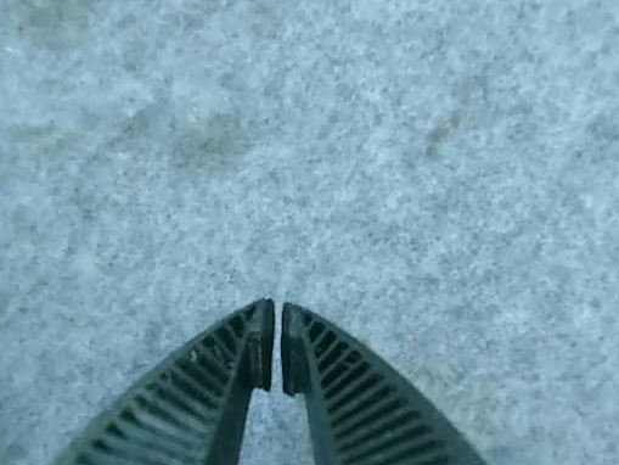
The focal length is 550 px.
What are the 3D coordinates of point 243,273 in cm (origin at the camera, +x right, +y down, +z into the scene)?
(-1.7, 1.0, 13.9)

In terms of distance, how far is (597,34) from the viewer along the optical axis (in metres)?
0.141

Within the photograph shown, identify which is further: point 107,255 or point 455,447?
point 107,255

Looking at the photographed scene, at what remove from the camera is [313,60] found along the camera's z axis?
14.5cm

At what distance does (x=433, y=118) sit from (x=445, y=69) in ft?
0.044

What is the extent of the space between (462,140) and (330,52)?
0.138ft

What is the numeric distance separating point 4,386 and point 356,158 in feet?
0.347

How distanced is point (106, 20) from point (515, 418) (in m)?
0.146

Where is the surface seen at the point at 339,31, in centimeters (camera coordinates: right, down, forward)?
(0.8, -5.4, 14.5)

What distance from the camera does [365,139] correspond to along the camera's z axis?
0.465 ft

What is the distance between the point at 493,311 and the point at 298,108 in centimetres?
7.1

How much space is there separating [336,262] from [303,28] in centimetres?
6.3

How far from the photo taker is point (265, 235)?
0.140 meters

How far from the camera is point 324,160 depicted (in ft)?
0.465

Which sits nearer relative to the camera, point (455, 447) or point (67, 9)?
point (455, 447)

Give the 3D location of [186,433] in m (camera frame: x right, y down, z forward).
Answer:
(-0.019, 0.032, 0.088)

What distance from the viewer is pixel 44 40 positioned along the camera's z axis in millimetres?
149

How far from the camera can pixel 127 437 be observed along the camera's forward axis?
0.283ft

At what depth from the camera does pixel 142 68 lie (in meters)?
0.146

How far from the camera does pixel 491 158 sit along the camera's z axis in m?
0.139
